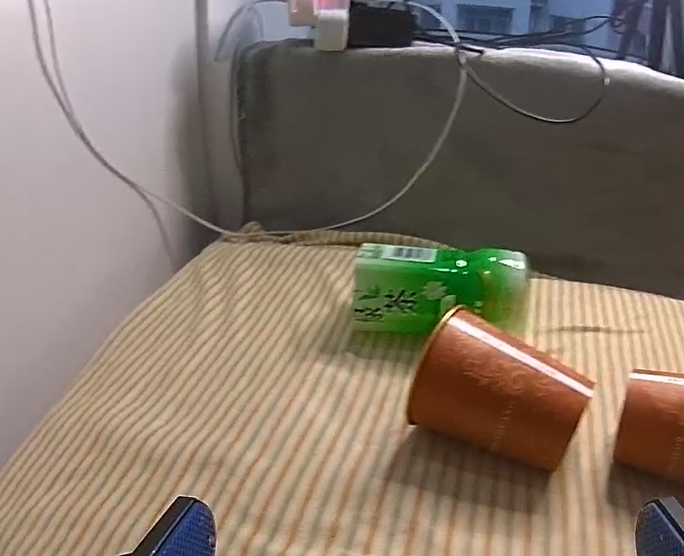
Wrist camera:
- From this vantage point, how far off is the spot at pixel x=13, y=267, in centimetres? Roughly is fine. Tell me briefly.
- About 31 centimeters.
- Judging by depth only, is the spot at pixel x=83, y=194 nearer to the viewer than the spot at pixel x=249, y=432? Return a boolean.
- false
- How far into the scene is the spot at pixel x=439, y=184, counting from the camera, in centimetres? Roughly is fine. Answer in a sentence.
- It's 46 centimeters away.
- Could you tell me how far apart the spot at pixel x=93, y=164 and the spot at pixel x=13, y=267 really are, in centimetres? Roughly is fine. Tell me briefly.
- About 11 centimeters.
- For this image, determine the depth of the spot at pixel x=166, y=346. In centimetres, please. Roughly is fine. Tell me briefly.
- Roughly 35 centimeters.
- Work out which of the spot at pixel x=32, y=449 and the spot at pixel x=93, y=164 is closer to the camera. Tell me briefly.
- The spot at pixel x=32, y=449.
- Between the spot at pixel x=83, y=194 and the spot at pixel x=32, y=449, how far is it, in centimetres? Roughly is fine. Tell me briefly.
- approx 21 centimeters
